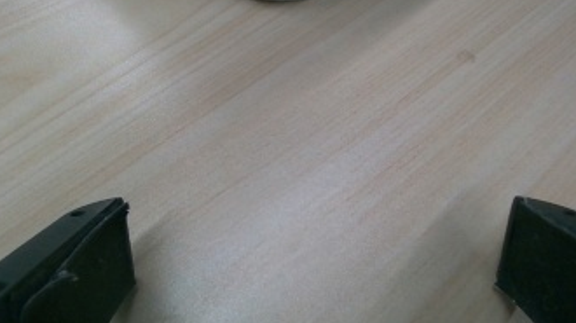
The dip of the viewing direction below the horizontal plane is 60 deg.
